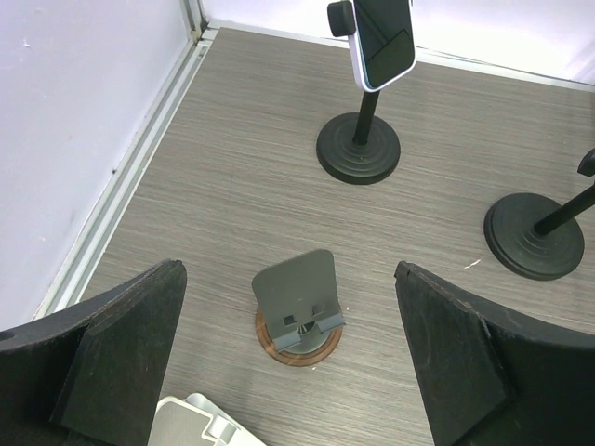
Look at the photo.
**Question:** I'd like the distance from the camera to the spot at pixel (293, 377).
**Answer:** 36.7 cm.

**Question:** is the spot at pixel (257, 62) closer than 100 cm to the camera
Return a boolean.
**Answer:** True

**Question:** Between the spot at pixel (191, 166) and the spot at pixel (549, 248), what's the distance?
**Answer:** 44.7 cm.

